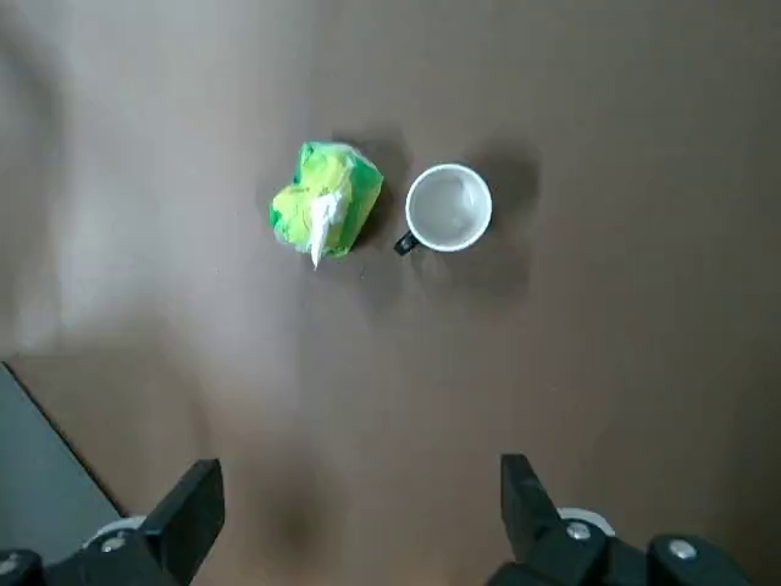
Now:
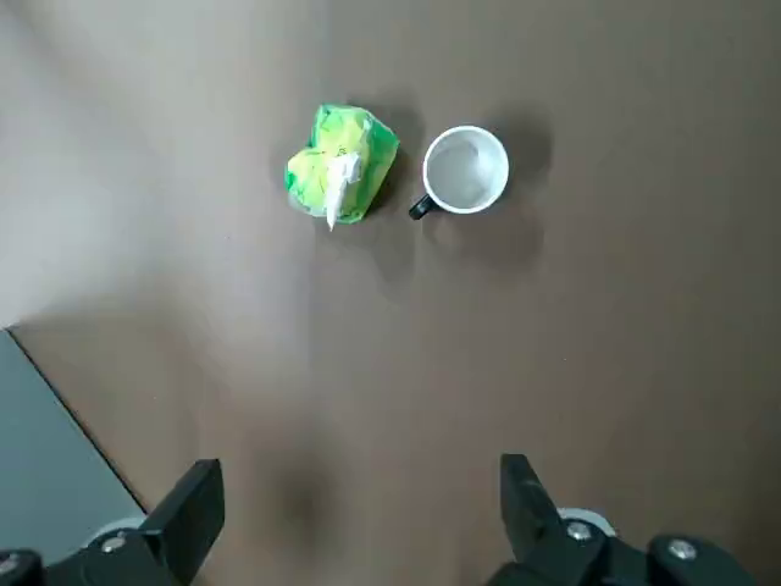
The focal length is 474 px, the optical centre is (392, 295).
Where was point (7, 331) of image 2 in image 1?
[4, 364]
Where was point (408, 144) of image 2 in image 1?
[393, 179]
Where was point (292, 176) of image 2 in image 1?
[277, 213]
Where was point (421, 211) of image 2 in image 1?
[406, 247]
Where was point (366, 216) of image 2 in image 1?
[352, 251]
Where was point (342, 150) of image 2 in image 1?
[325, 190]
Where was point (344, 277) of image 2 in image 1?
[332, 310]
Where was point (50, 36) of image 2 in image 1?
[42, 76]
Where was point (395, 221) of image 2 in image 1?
[382, 256]
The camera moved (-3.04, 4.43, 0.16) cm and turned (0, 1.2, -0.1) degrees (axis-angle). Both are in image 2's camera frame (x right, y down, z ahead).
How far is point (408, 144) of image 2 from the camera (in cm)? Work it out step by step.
In image 1: (393, 179)
Lens distortion: small
Without the rotation = (393, 179) rotated by (0, -1.2, 0.1) degrees = (383, 179)
Shift in y = 179 - 144 = 35 px
Pixels from centre = 179 - 295 = -116 px
Depth = (focal length × move down - pixels from centre × move ahead) / shift = (474 × 4.43 - (-116) × 0.16) / 35 = (2099.82 - (-18.56)) / 35 = 2118.38 / 35 = 60.5 cm
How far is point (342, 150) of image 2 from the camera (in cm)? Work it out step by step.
In image 1: (325, 190)
Lens distortion: small
Without the rotation = (325, 190) rotated by (0, -1.2, 0.1) degrees = (315, 190)
Shift in y = 190 - 150 = 40 px
Pixels from centre = 190 - 295 = -105 px
Depth = (focal length × move down - pixels from centre × move ahead) / shift = (474 × 4.43 - (-105) × 0.16) / 40 = (2099.82 - (-16.8)) / 40 = 2116.62 / 40 = 52.9 cm
